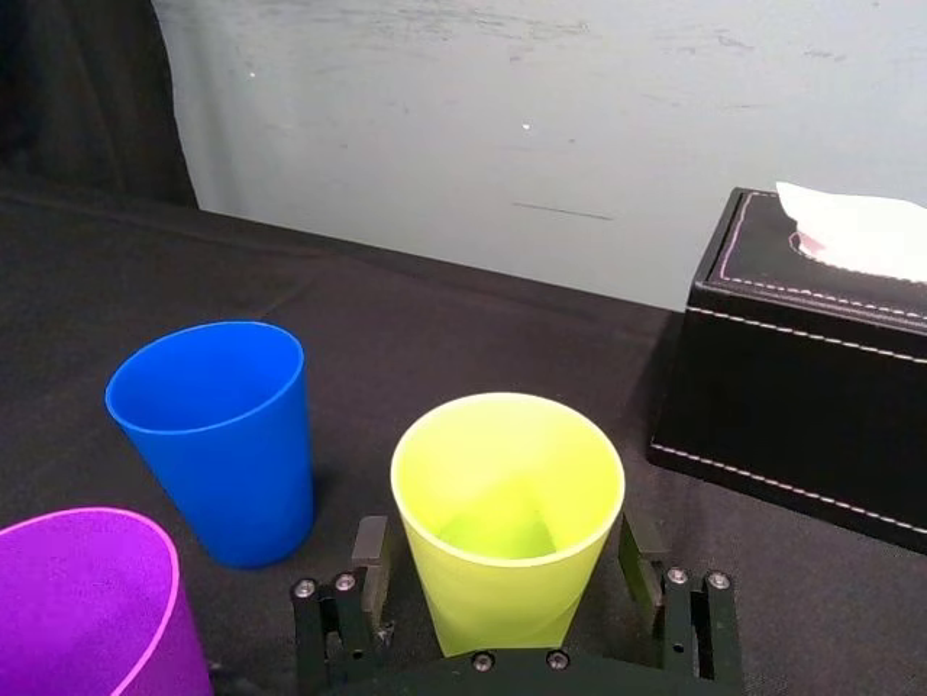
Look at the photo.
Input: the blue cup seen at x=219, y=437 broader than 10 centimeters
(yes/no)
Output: No.
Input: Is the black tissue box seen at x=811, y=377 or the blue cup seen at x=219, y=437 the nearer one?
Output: The blue cup.
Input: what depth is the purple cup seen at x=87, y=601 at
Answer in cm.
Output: Approximately 15.5 centimeters.
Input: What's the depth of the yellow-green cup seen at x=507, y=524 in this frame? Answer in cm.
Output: Approximately 18.9 centimeters.
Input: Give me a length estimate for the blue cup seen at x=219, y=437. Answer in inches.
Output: Approximately 3.6 inches.
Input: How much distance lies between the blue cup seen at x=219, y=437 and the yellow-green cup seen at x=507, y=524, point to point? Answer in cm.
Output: Approximately 9.5 centimeters.
